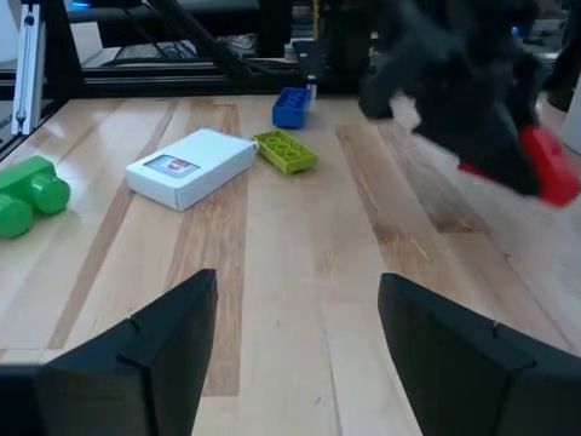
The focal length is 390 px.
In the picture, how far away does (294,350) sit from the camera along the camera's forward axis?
0.196 meters

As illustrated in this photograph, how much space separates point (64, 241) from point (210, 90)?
0.302m

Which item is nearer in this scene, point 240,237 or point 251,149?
point 240,237

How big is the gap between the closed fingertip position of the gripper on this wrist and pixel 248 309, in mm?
114

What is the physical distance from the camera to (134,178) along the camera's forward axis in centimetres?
29.8

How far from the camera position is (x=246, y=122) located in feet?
1.403

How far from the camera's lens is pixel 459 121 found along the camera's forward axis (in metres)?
0.247

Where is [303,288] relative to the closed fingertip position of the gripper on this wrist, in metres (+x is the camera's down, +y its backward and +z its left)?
(0.022, -0.120, -0.005)

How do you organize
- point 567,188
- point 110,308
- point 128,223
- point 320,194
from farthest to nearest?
point 320,194
point 128,223
point 567,188
point 110,308

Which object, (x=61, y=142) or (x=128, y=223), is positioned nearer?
(x=128, y=223)

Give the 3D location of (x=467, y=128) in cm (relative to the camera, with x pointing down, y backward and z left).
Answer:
(-5.4, -24.9, -10.8)

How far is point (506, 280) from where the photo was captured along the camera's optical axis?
24.2 cm

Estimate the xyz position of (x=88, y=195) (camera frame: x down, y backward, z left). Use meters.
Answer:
(-0.018, -0.305, 0.162)

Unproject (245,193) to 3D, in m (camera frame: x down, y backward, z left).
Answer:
(-0.020, -0.312, 0.037)

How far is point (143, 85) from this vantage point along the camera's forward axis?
0.485 metres

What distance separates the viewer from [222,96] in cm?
50.0

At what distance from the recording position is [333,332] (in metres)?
0.206

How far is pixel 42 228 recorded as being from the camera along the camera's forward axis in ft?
0.878

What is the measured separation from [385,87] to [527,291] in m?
0.142

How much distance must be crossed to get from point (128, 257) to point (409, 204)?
0.207 meters

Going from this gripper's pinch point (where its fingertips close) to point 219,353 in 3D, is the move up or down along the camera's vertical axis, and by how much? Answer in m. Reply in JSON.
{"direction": "down", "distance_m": 0.048}

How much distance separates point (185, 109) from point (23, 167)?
22.0cm

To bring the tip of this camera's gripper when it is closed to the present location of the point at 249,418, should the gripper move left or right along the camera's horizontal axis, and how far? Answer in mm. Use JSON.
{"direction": "left", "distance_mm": 20}

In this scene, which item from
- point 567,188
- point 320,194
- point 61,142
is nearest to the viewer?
point 567,188

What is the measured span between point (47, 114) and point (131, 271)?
32.0 centimetres

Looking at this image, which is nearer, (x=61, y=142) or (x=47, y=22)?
(x=61, y=142)

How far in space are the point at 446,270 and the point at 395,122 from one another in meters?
0.233
